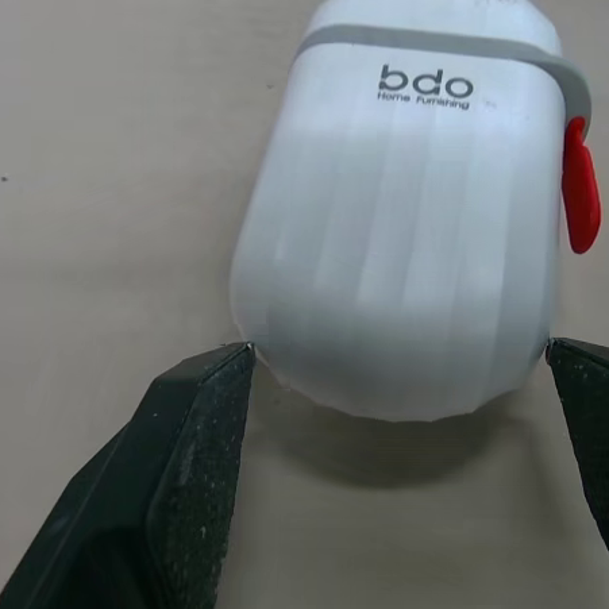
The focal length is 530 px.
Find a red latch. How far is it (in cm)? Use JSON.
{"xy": [582, 201], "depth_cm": 11.7}
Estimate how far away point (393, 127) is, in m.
0.10
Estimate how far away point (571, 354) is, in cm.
9.3
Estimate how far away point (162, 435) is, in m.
0.06
